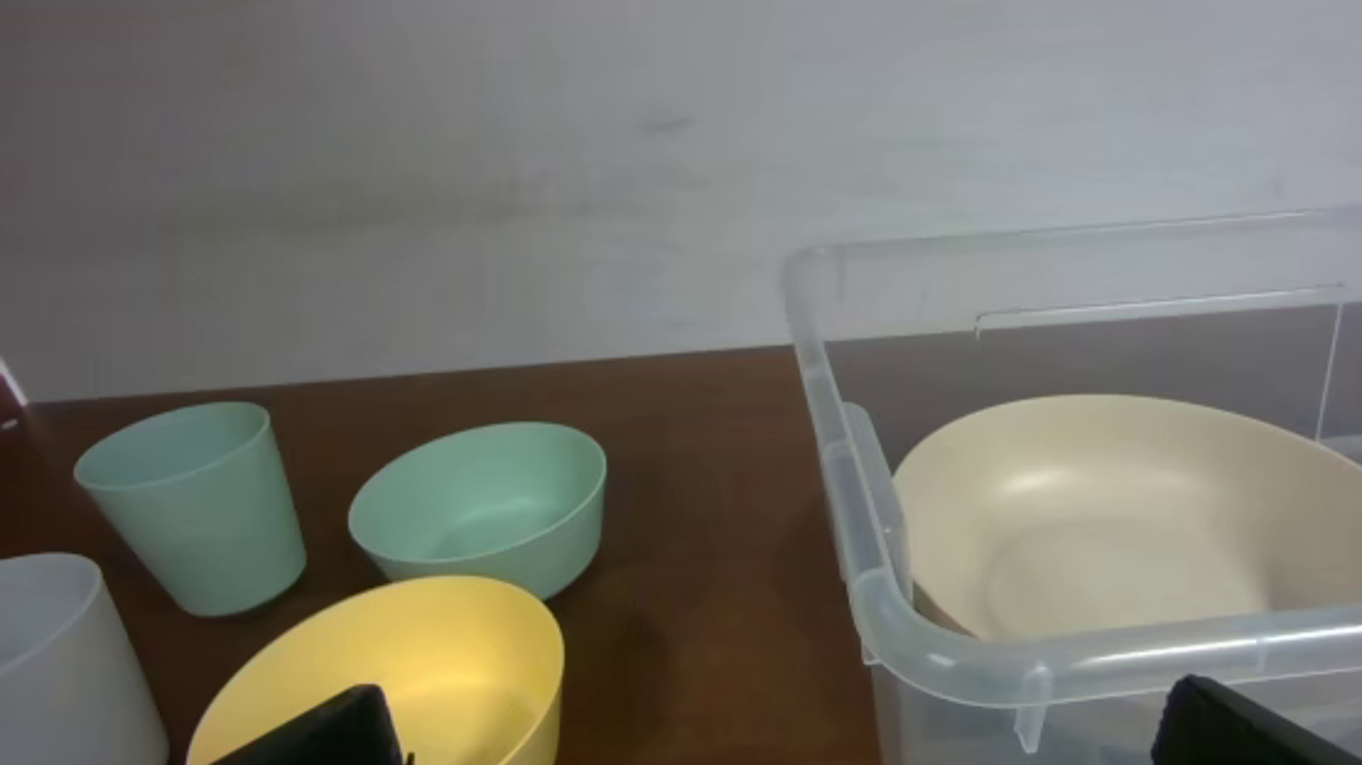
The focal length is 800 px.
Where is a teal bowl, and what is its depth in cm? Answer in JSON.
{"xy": [482, 506], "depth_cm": 42.4}
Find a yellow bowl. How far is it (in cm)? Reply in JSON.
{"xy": [450, 638], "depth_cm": 31.7}
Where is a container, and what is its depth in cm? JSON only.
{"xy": [1360, 322], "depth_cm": 41.0}
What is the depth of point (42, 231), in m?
0.560
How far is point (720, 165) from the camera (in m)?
0.559
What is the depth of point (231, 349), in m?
0.604
